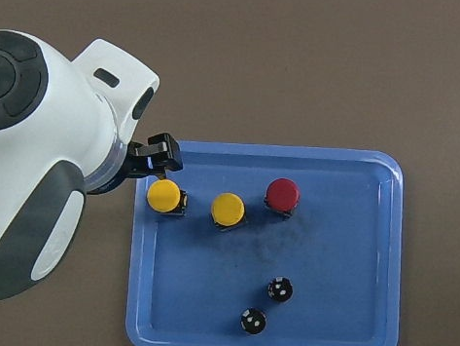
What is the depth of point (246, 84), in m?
0.88
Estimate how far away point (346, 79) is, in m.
0.88
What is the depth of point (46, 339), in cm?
84.2
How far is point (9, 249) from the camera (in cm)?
43.2
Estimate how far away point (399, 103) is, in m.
0.88
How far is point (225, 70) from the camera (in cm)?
88.0
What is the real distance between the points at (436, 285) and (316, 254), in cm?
15.6
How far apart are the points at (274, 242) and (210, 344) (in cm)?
15.0
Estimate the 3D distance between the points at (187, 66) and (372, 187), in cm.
29.1
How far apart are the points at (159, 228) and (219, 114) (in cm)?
16.8
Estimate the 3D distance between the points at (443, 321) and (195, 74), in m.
0.45
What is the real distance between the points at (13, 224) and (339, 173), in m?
0.49
